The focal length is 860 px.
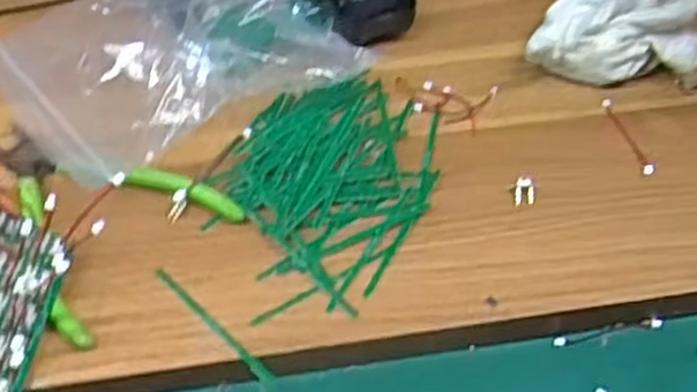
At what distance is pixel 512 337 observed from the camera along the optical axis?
429 mm

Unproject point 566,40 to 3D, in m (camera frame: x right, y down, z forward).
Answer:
(0.127, -0.091, 0.495)

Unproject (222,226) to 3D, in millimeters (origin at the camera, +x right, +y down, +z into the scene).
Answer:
(-66, 16, 453)

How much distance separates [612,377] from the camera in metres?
0.422

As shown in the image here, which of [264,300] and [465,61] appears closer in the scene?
[264,300]

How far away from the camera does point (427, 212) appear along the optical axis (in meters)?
0.455

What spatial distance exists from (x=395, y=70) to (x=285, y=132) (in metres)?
0.084

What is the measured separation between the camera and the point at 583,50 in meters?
0.493

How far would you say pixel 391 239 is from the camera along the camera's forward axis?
44.5cm

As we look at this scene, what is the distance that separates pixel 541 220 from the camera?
45.2 cm

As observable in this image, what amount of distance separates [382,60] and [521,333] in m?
0.193

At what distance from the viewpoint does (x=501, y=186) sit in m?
0.464

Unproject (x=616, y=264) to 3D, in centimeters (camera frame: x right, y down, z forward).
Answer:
(13.9, 3.6, 43.6)

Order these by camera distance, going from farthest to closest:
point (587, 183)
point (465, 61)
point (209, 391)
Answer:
1. point (465, 61)
2. point (587, 183)
3. point (209, 391)

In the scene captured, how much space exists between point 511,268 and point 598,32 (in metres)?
0.154

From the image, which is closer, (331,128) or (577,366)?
(577,366)

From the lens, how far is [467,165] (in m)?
0.474

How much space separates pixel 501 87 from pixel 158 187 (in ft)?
0.677

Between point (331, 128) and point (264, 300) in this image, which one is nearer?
point (264, 300)

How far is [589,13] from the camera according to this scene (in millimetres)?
492

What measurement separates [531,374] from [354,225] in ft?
0.387

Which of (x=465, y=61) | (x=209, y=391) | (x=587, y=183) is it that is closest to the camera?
(x=209, y=391)

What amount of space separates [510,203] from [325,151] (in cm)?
10.5
